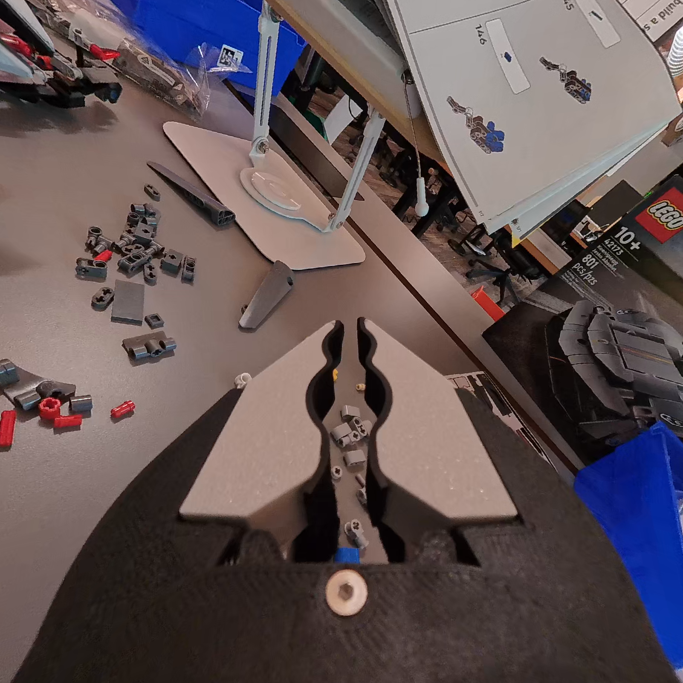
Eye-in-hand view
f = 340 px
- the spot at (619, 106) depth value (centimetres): 27.4
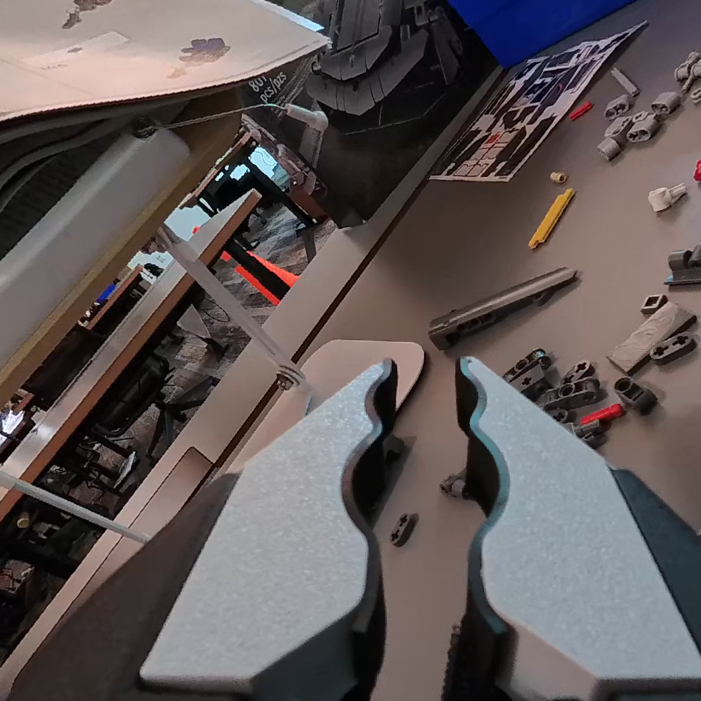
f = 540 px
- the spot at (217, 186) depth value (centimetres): 449.1
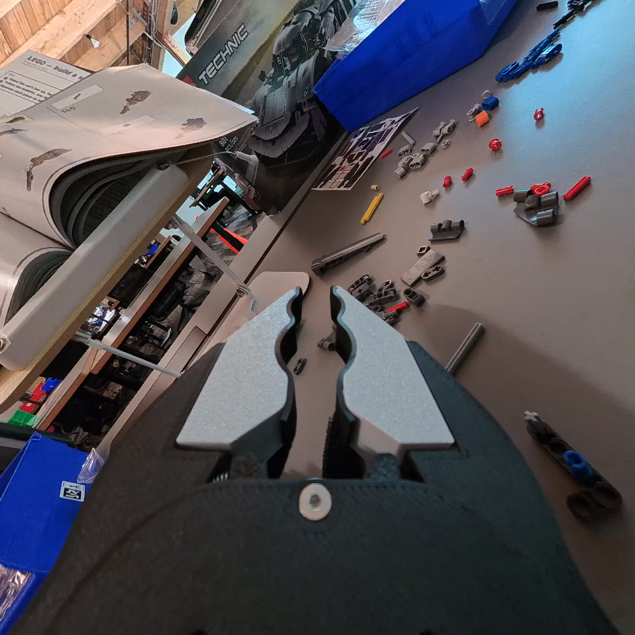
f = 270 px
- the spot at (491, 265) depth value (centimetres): 17.0
